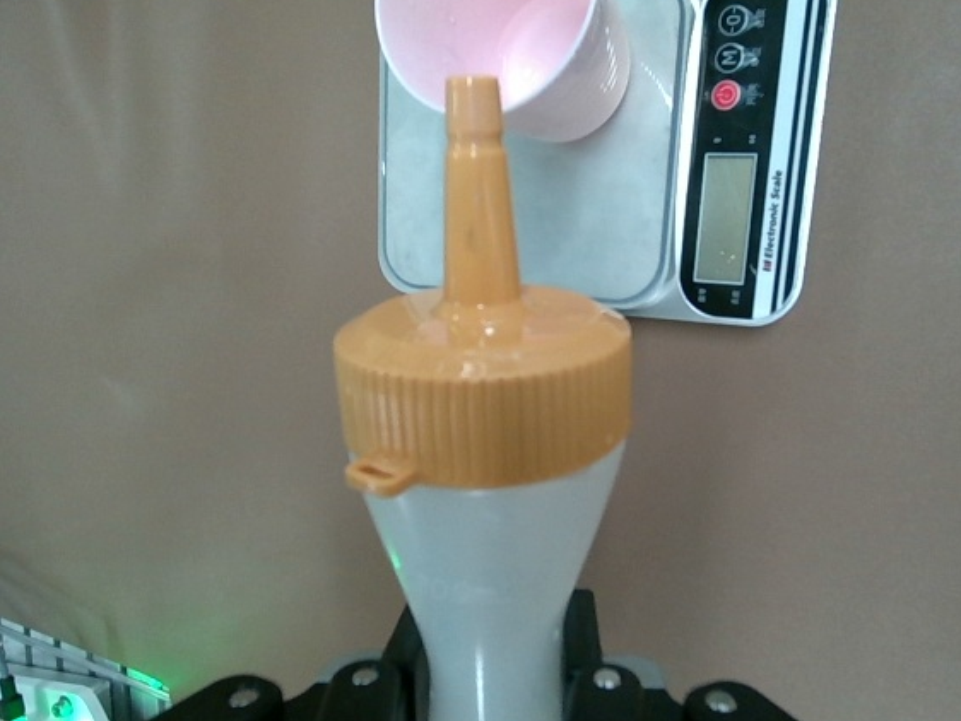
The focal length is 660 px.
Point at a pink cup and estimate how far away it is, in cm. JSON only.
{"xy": [542, 33], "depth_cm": 27.5}
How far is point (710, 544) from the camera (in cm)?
32.8
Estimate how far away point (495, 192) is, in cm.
10.4
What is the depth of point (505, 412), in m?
0.094
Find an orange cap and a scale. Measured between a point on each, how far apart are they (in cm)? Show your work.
Orange cap: at (486, 380), depth: about 9.3 cm
Scale: at (672, 214), depth: about 27.7 cm
Gap across the image: about 9.4 cm
Depth gap = 27.7 - 9.3 = 18.4 cm
Straight-line distance = sqrt(gap across the image^2 + depth gap^2) = sqrt(9.4^2 + 18.4^2) = 20.7 cm
